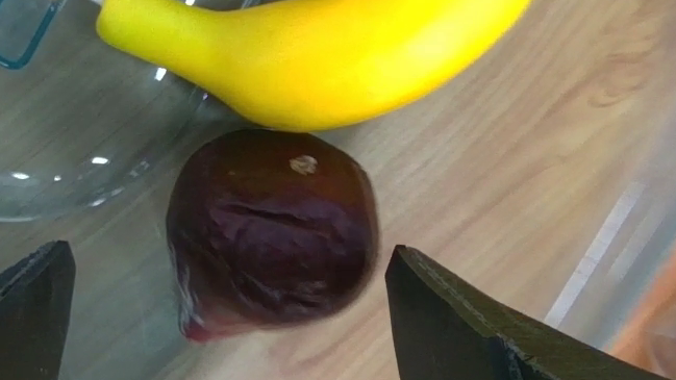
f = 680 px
please estimate depth for the point at <319, 241>
A. 26.9 cm
B. 4.6 cm
C. 8.3 cm
D. 14.9 cm
Answer: D. 14.9 cm
What's the range from the camera to the point at <554, 228>?
A. 12.3 cm
B. 3.4 cm
C. 23.3 cm
D. 6.5 cm
Answer: C. 23.3 cm
For the point at <506, 335> and the point at <360, 232>, which is farther from the camera?
A. the point at <360, 232>
B. the point at <506, 335>
Answer: A. the point at <360, 232>
the point at <3, 9> further than 40 cm from cam
A. No
B. Yes
Answer: A. No
